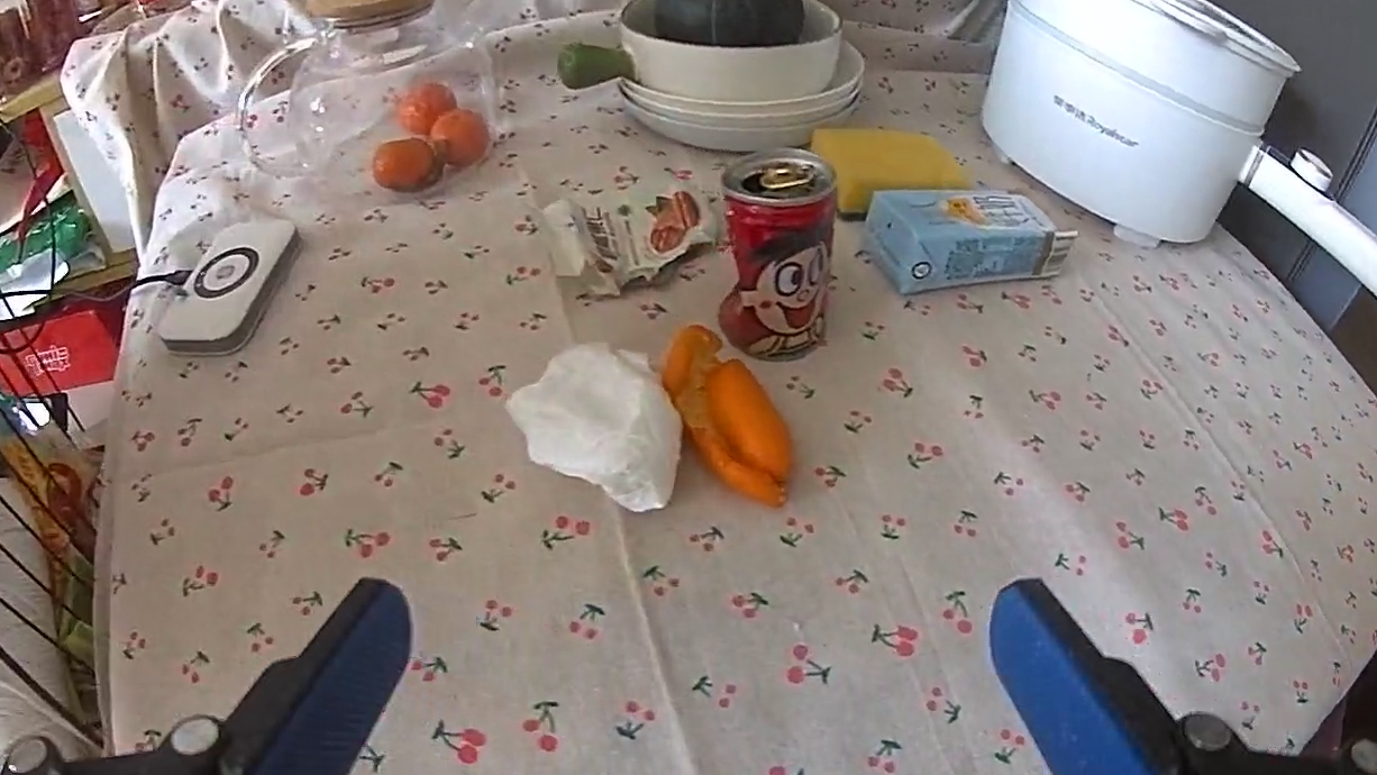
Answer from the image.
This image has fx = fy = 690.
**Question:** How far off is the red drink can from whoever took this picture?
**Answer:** 273 mm

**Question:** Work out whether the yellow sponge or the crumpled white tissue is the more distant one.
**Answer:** The yellow sponge

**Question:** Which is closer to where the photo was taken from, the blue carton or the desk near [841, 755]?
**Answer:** The desk

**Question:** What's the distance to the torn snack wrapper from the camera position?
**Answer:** 356 mm

